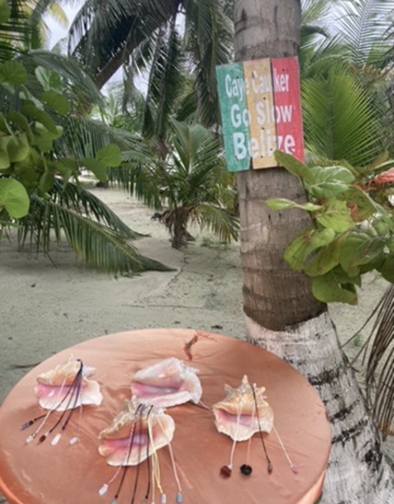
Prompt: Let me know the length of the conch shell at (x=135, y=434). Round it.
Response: 0.2 metres.

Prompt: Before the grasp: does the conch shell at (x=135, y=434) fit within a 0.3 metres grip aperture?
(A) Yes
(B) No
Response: (A)

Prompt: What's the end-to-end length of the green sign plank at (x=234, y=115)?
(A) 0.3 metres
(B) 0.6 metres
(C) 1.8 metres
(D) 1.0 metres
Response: (A)

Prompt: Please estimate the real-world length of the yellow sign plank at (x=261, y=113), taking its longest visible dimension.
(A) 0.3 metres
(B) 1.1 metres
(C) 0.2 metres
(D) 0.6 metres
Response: (A)

